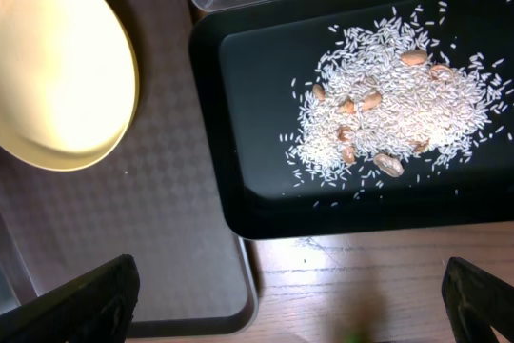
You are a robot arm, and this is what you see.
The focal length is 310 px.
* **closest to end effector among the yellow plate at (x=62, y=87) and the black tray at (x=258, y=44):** the black tray
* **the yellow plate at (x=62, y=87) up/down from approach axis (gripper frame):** up: 2.1 cm
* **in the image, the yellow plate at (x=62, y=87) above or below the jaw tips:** above
